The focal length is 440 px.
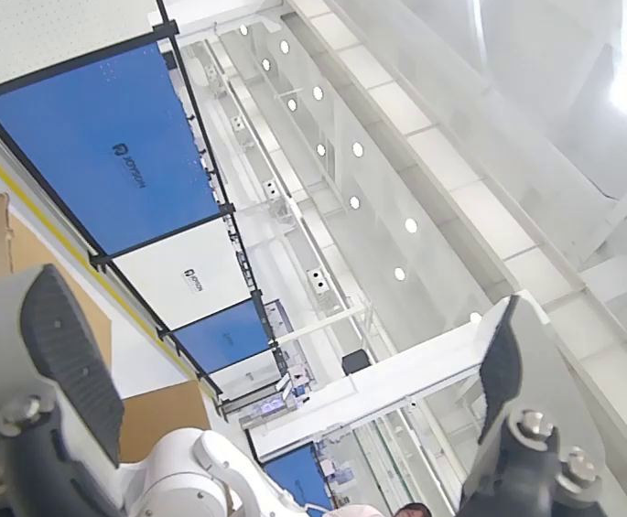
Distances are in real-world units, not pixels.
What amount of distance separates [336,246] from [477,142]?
4.070m

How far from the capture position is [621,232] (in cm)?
847.6

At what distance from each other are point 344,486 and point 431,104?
9071 mm

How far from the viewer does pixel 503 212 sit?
949.8 cm

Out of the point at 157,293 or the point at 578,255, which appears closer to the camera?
the point at 157,293

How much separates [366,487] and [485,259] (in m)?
5.815

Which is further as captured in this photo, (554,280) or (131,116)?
(554,280)

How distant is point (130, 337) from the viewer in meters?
3.498

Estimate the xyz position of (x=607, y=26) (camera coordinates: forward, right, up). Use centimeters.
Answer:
(725.1, 476.4, 377.0)

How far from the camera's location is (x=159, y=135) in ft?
8.893

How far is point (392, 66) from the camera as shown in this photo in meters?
11.119

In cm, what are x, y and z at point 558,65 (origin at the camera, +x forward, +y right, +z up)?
(821.0, 445.6, 352.2)

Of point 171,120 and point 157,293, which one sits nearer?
point 171,120

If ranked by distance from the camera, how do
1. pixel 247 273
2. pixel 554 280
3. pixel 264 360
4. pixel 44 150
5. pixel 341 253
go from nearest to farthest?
pixel 44 150 < pixel 247 273 < pixel 264 360 < pixel 554 280 < pixel 341 253

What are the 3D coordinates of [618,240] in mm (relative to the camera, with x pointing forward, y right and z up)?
(8577, 5820, 346)

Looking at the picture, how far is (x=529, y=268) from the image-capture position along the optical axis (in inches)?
350.17

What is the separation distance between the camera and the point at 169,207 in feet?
10.463

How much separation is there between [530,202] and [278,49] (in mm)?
7770

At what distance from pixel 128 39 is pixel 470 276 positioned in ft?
28.775

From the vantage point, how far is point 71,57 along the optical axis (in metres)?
2.155

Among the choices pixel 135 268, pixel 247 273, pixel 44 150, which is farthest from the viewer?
pixel 247 273

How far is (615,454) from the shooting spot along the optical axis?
8095 mm

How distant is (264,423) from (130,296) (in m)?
5.174
